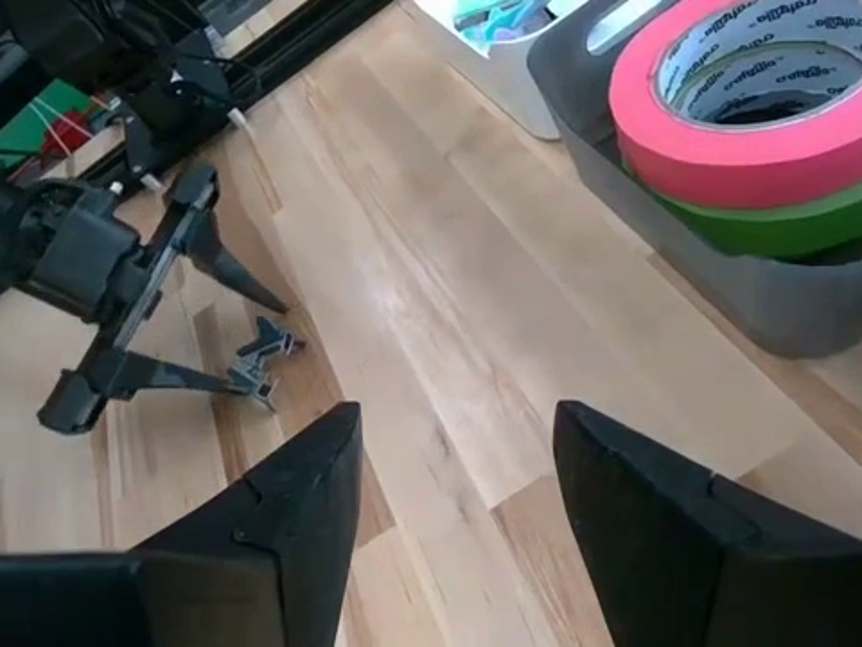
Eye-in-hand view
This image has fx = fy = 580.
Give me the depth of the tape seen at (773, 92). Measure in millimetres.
That's 281 mm.
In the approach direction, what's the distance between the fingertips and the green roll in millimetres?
Still 130 mm.
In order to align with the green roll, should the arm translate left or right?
Pretty sure it's right.
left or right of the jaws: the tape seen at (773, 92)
For the tape seen at (773, 92), it's right.
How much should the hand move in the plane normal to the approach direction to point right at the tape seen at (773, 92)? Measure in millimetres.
It's 166 mm to the right and 63 mm up in the gripper's frame.
